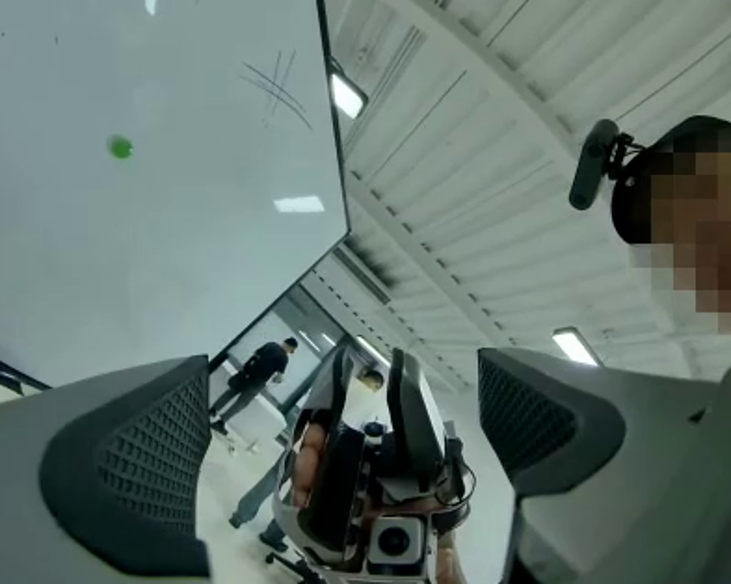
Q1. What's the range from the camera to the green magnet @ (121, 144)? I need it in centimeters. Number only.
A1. 28.5

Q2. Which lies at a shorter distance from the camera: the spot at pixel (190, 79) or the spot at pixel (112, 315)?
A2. spot at pixel (190, 79)

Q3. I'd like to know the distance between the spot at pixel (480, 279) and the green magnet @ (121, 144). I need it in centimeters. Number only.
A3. 276.0

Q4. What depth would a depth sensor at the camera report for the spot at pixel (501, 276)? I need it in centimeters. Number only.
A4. 240.3

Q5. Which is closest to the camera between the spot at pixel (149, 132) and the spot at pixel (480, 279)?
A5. spot at pixel (149, 132)

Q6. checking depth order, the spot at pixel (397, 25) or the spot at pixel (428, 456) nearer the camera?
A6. spot at pixel (428, 456)

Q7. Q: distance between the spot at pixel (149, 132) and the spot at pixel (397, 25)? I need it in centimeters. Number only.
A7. 171.7

